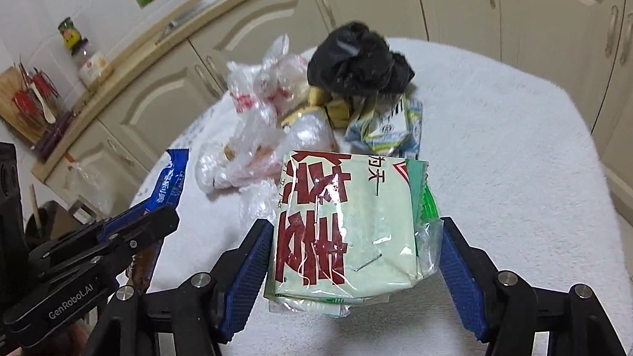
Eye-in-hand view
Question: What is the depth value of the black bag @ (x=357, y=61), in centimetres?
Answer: 19.5 centimetres.

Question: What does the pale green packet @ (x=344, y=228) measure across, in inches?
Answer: 2.1 inches.

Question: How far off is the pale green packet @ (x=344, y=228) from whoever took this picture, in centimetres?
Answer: 10.1 centimetres.

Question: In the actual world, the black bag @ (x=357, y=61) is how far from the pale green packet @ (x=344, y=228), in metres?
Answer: 0.131 metres.

